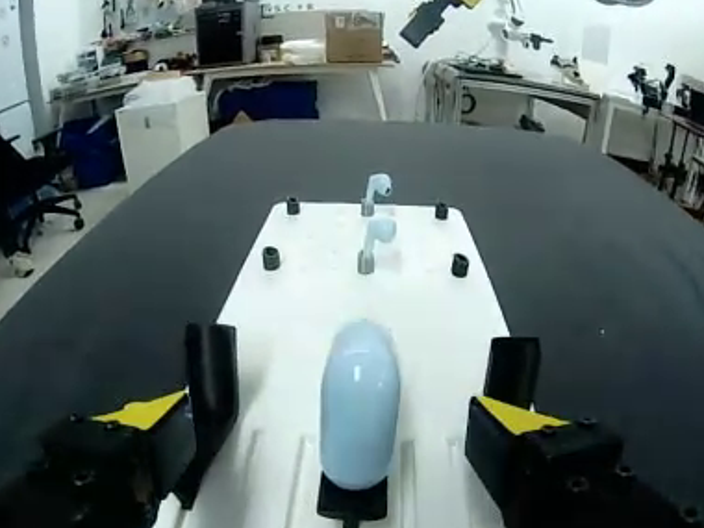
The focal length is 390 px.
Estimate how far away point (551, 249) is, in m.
0.286
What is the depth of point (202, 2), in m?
2.268
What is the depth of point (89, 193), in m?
2.498
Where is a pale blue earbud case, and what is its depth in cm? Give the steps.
Location: (360, 410)
Edge pixels: (321, 401), (397, 407)
Span in the image = sqrt((397 - 321)^2 + (407 - 401)^2) = 76 px
Real span: about 2.1 cm
Distance from the camera = focal length * real span / span in the image = 390 * 2.1 / 76 = 10.8 cm
